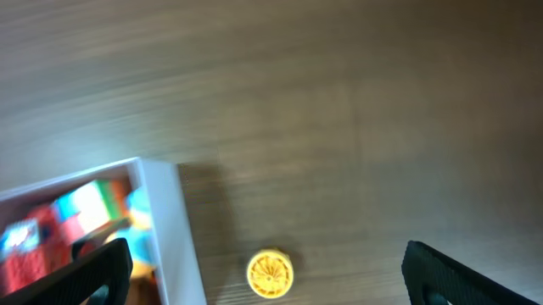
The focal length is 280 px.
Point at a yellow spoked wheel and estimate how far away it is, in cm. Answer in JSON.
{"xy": [270, 271], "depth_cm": 30.1}
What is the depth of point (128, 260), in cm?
9.5
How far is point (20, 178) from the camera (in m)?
0.361
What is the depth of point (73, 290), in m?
0.068
